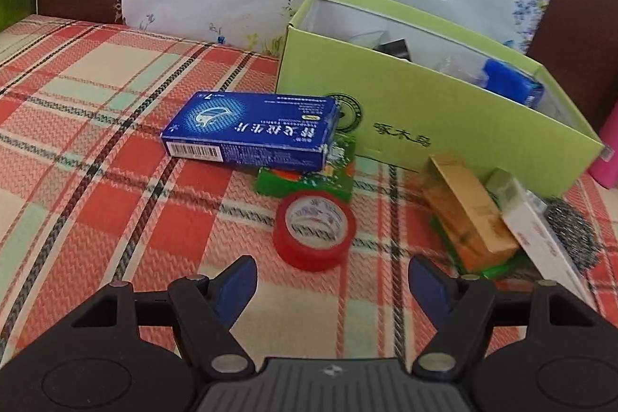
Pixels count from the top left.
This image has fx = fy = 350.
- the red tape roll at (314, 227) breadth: 0.045 m
